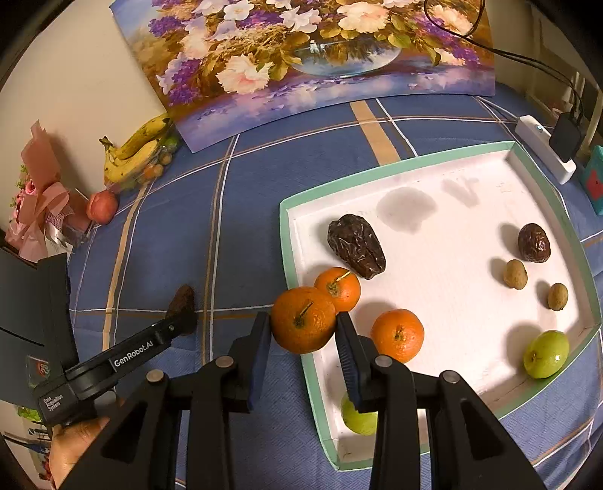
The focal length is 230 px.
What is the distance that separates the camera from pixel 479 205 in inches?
6.92

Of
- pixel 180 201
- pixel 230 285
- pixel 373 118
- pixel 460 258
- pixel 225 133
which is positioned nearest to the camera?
pixel 460 258

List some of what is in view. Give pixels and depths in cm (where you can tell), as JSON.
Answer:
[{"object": "big dark date", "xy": [356, 246], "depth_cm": 17.3}, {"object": "large orange mandarin", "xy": [303, 318], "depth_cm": 11.2}, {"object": "smaller mandarin", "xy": [338, 288], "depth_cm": 16.2}, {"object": "smaller dark date", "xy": [534, 243]}]

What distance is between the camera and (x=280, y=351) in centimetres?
18.6

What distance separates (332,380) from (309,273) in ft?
0.31

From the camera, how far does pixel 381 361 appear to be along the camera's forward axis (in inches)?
3.06

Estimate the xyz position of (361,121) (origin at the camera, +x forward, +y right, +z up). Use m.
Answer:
(0.270, 0.084, 0.190)

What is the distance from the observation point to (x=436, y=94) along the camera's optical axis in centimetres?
26.4

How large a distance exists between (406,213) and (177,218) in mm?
294

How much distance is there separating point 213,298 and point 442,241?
0.755 ft

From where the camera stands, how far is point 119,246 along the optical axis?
33.5 centimetres

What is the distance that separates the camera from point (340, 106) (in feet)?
0.99

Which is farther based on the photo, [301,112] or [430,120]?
[301,112]

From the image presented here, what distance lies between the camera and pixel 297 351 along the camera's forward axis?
11.6cm

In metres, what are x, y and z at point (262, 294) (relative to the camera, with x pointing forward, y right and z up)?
(0.213, -0.035, -0.033)

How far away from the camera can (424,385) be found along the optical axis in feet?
0.23

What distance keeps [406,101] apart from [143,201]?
1.614 ft
